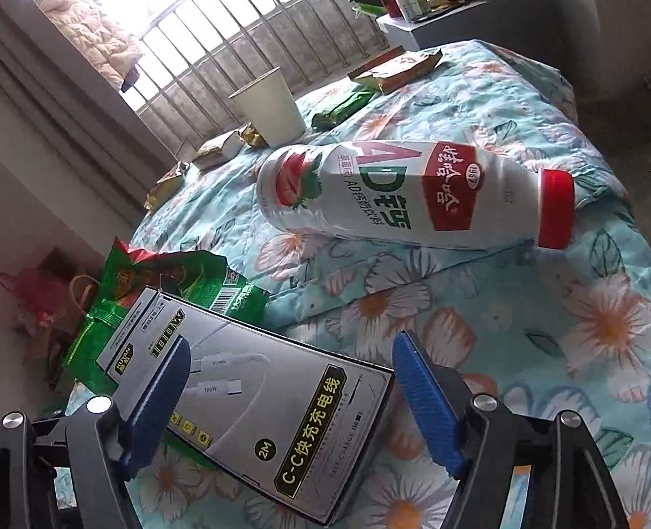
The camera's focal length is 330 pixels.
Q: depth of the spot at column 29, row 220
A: 93.7 centimetres.
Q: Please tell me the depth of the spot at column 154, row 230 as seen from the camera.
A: 42.9 centimetres.
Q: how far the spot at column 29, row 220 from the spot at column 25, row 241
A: 12.1 centimetres.
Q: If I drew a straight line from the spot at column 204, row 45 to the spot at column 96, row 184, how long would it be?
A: 131.4 centimetres.
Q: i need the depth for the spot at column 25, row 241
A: 98.1 centimetres.
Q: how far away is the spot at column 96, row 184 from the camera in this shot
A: 116.3 centimetres.
